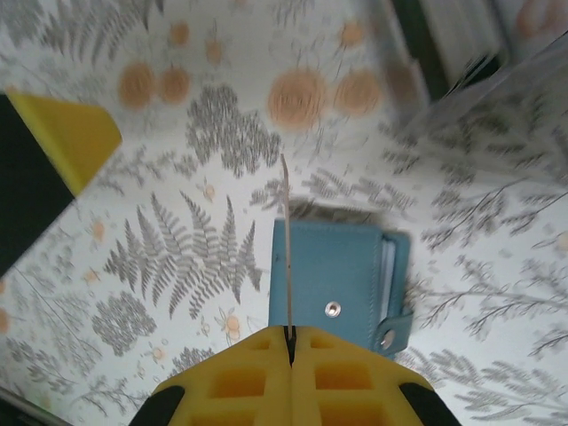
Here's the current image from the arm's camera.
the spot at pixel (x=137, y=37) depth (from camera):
28.6 centimetres.
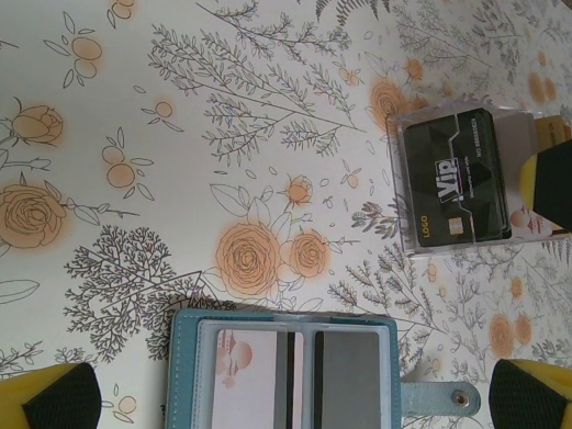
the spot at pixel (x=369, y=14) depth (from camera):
33.3 centimetres.
